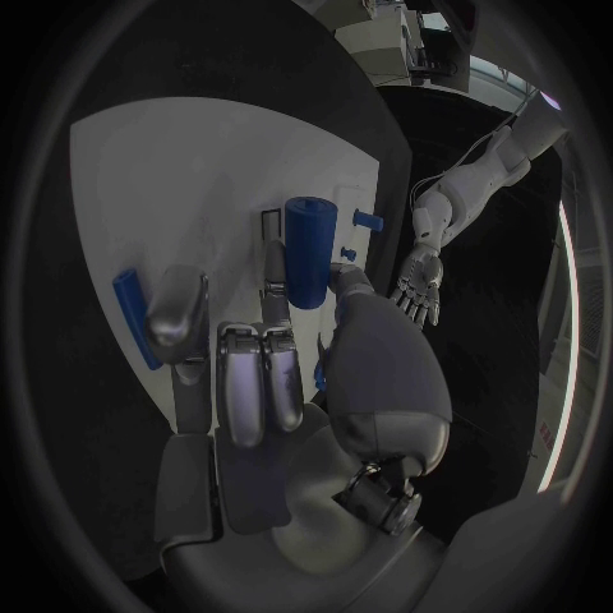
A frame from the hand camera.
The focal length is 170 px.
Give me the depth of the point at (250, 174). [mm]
Looks like 112 millimeters.
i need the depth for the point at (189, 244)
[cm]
9.5 centimeters or so.
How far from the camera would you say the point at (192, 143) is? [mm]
Estimated at 74 millimeters.
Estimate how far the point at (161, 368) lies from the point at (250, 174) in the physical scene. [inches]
Straight line: 5.2 inches.
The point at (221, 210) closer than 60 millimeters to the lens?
No
